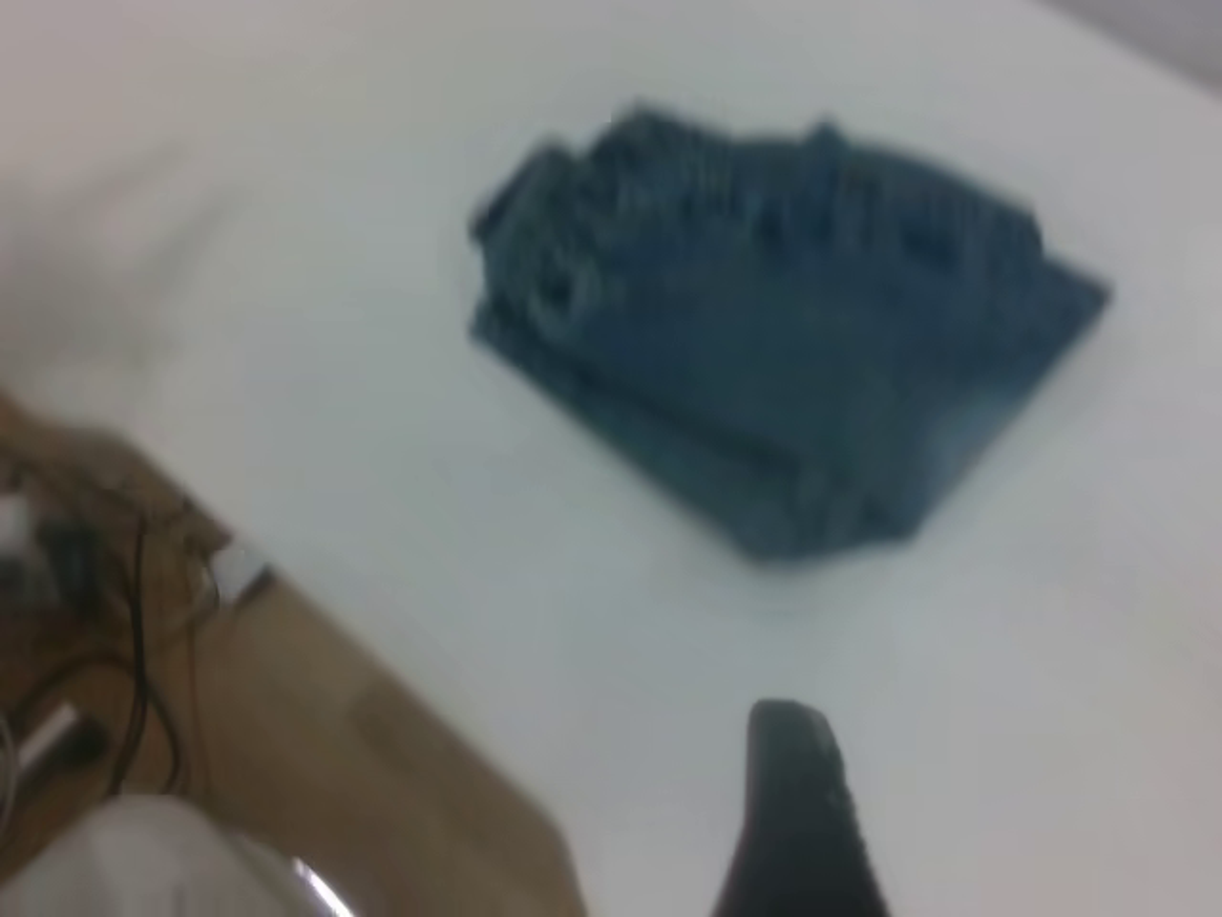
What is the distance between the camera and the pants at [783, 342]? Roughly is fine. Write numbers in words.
twenty-three inches

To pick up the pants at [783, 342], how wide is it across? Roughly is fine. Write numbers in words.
ten inches

